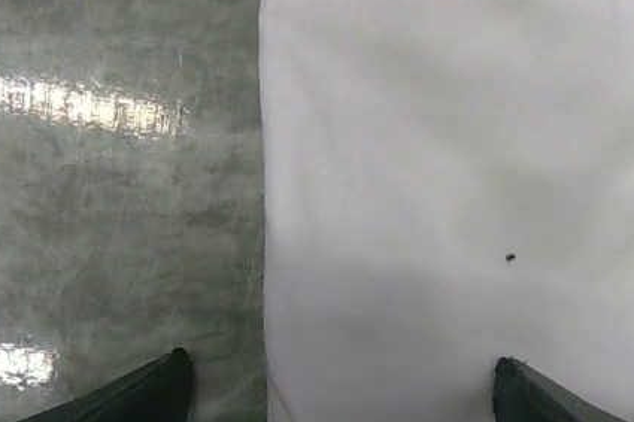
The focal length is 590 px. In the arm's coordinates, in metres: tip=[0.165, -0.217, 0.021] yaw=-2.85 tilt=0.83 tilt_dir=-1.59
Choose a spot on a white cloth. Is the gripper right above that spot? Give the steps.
White cloth: pixel (603, 111)
Going straight down, the gripper lands at: (336, 366)
Offset right in the picture ≈ 0.073 m
Offset up in the picture ≈ 0.068 m
Picture right, in the arm's axes = (cos(yaw), sin(yaw)) = (cos(-2.85), sin(-2.85)) = (-0.958, -0.287)
Picture up, in the arm's axes = (-sin(yaw), cos(yaw)) = (0.287, -0.958)
Move = offset right × picture right + offset up × picture up = 0.073 × (-0.958, -0.287) + 0.068 × (0.287, -0.958) = (-0.050, -0.086) m
Target = tip + move = (0.165, -0.217) + (-0.050, -0.086) = (0.115, -0.303) m
Length of the move = √((-0.050)² + (-0.086)²) = 0.099 m
Lined up (within 0.02 m)? 0.099 ≥ 0.02, so no
